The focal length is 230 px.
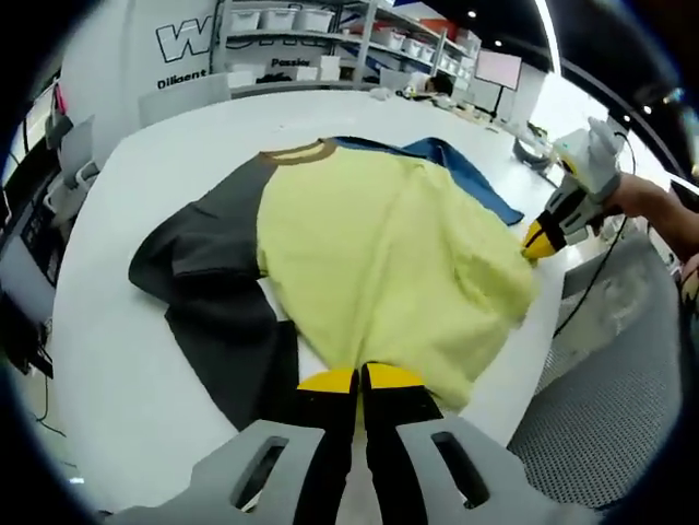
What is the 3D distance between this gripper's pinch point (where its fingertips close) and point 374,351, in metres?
0.014

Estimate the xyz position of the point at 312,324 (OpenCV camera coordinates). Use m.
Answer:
(-0.028, 0.041, 0.149)

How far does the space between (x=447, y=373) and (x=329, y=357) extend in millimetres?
75

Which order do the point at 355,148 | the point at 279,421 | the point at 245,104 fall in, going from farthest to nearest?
the point at 245,104
the point at 355,148
the point at 279,421

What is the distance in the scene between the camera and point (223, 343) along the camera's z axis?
0.416 ft

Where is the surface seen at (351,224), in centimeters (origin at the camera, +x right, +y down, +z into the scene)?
(-0.4, -3.6, 22.0)

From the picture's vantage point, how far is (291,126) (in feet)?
1.411

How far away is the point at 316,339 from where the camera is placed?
0.142m

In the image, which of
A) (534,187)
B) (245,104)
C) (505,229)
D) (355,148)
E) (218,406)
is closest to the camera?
(218,406)

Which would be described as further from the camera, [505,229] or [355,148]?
[355,148]

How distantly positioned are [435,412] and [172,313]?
17.8cm

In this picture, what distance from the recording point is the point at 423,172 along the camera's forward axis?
0.294 metres

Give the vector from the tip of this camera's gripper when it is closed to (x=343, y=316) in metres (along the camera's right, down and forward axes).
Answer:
(-0.005, -0.015, 0.028)

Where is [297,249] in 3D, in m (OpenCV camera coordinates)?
(-0.048, -0.011, 0.191)

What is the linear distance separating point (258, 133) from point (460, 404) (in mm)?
513

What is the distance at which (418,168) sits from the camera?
30.2 cm

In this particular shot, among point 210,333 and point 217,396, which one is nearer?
point 217,396

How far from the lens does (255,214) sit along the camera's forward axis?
0.708 ft

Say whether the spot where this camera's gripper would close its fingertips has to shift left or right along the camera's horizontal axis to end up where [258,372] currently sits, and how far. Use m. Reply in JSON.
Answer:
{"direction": "left", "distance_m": 0.055}

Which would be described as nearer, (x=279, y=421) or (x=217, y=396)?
(x=279, y=421)

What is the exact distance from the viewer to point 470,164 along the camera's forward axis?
14.31 inches

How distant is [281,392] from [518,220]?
38.8cm

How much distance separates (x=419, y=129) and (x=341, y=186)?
45.8 cm

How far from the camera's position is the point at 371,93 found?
930 millimetres

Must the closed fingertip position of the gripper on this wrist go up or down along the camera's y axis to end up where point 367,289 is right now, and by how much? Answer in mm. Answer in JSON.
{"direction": "up", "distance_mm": 32}

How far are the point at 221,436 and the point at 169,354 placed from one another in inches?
2.72

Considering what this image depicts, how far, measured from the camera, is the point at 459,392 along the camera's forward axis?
0.122 metres
